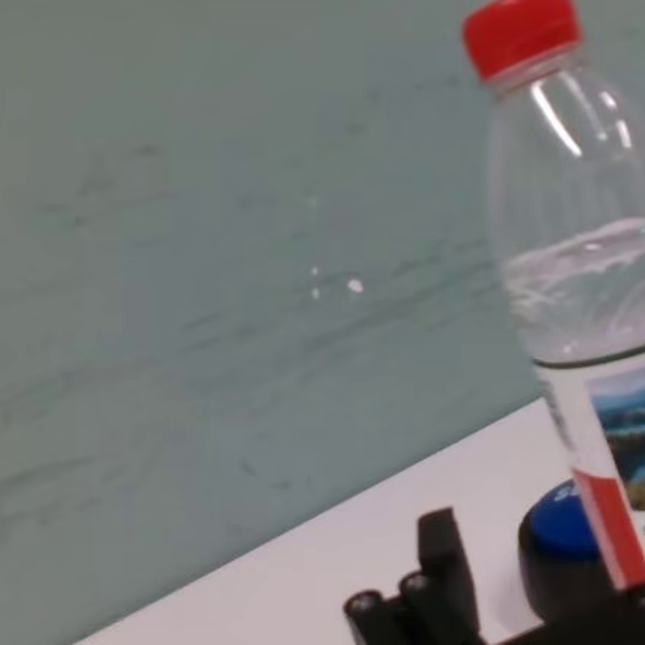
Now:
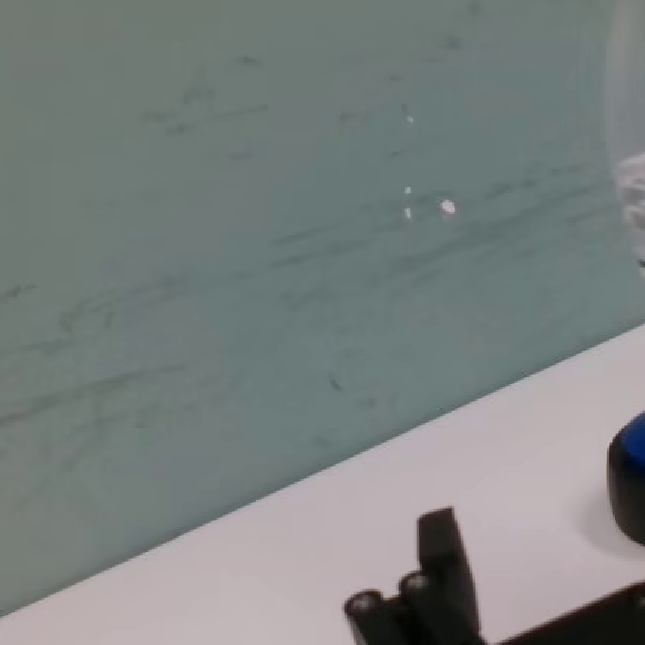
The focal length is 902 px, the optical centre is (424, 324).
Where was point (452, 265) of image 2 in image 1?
[361, 344]
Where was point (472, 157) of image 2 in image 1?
[375, 237]
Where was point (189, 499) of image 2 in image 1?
[93, 601]
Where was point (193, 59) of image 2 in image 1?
[88, 151]
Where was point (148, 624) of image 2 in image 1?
out of view
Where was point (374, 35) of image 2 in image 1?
[273, 122]
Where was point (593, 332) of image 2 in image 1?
[502, 402]
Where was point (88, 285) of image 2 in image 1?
out of view
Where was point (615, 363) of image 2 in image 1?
[525, 434]
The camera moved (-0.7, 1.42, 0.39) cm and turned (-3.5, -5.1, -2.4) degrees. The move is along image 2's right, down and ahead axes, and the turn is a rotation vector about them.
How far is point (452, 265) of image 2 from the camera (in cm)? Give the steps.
In image 1: (361, 344)
Lens distortion: small
Without the rotation = (361, 344) rotated by (3.5, 5.1, 2.4) degrees = (442, 288)
Shift in y = 288 − 265 = 23 px
Pixels from centre = 288 − 324 = -36 px
Depth = (focal length × move down − pixels from centre × move ahead) / shift = (902 × 1.42 − (-36) × 0.39) / 23 = (1280.84 − (-14.04)) / 23 = 1294.88 / 23 = 56.3 cm
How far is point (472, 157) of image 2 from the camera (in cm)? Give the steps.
In image 1: (375, 237)
Lens distortion: small
Without the rotation = (375, 237) rotated by (3.5, 5.1, 2.4) degrees = (460, 181)
Shift in y = 181 − 157 = 24 px
Pixels from centre = 181 − 324 = -143 px
Depth = (focal length × move down − pixels from centre × move ahead) / shift = (902 × 1.42 − (-143) × 0.39) / 24 = (1280.84 − (-55.77)) / 24 = 1336.61 / 24 = 55.7 cm
